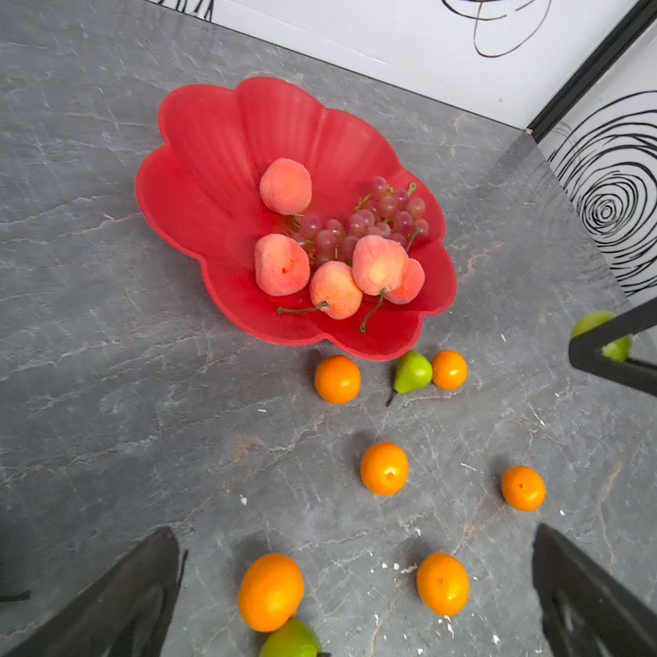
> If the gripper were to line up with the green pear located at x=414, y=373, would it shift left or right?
right
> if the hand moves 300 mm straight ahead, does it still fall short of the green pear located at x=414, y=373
no
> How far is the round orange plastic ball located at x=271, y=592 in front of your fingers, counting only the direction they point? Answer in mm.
48 mm ahead.
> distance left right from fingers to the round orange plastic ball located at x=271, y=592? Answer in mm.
Roughly 41 mm to the left.
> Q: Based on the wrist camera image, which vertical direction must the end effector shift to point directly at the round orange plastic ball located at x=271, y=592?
Down.
